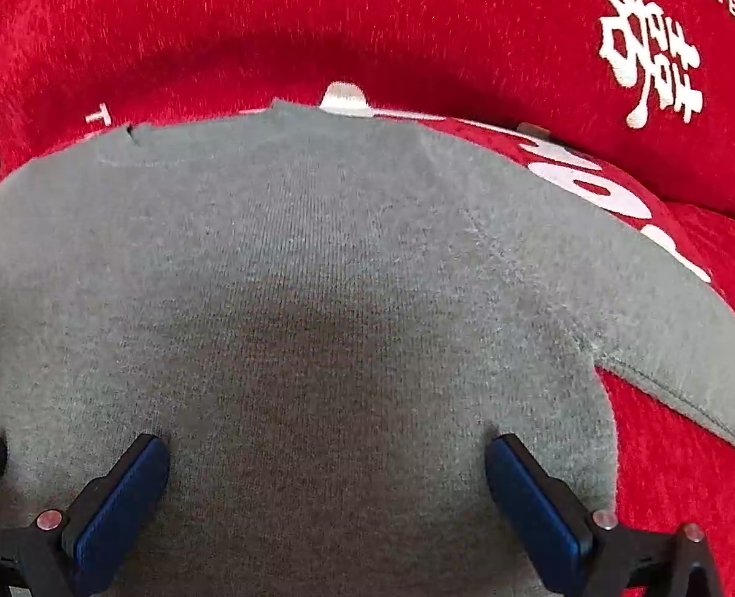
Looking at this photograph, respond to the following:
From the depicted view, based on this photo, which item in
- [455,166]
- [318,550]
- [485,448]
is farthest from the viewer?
[455,166]

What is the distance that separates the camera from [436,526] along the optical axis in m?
0.09

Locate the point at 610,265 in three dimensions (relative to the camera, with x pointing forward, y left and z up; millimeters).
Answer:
(177, -135, 21)

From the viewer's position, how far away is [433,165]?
0.21m

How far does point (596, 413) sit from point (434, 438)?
0.06 metres

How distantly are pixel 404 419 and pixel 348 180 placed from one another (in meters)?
0.13

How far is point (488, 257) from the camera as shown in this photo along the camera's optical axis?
16.5 centimetres

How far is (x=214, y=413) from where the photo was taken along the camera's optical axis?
108mm

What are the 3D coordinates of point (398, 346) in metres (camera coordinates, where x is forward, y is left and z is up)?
(0.130, -0.011, -0.017)

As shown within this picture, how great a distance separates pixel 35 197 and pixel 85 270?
0.417 feet

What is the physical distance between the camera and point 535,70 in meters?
0.26

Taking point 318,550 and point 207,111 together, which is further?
point 207,111

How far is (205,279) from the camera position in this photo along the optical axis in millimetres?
143

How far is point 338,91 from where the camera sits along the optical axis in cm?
30.4

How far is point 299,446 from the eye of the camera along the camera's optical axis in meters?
0.10

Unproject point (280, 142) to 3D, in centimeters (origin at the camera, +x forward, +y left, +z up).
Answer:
(22.5, 5.3, 10.1)

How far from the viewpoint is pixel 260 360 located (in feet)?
0.40

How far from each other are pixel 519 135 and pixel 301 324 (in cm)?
30.6

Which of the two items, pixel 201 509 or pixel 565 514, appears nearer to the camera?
pixel 565 514

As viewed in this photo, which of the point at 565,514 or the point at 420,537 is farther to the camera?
the point at 420,537

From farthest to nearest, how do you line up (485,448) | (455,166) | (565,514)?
(455,166), (485,448), (565,514)

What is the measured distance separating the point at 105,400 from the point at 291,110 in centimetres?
23.2

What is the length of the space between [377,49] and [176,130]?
0.17 metres
